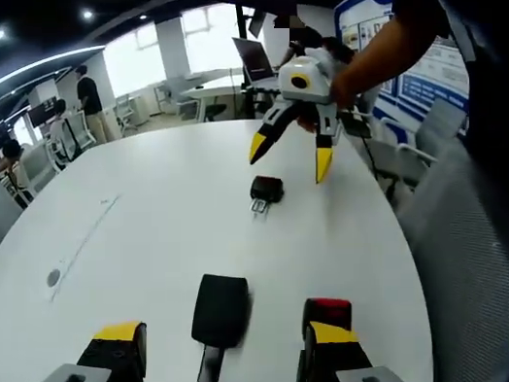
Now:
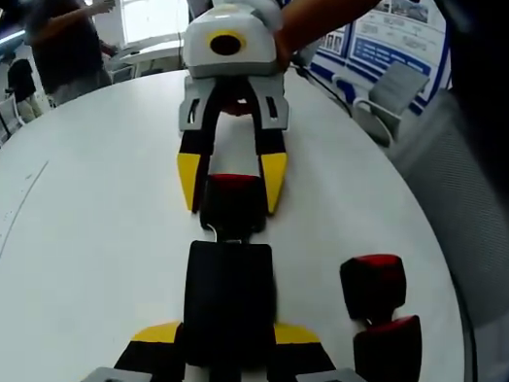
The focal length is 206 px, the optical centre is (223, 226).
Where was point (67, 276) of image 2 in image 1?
[132, 278]
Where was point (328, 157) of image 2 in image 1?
[331, 218]
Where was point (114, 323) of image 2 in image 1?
[156, 309]
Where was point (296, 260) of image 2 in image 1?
[275, 292]
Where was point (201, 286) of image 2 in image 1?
[206, 293]
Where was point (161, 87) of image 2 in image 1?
[216, 140]
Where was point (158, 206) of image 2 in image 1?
[198, 245]
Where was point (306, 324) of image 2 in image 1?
[268, 333]
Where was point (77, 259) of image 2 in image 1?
[140, 269]
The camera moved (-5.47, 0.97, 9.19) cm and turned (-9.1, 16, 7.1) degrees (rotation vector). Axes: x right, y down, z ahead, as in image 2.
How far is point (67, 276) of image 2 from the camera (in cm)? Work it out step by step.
Same point in image 1: (132, 278)
Lens distortion: too large to triangulate
Depth by eye: about 13.9 cm
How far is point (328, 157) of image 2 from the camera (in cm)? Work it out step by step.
Same point in image 1: (331, 218)
Lens distortion: too large to triangulate
Depth by eye: about 22.2 cm
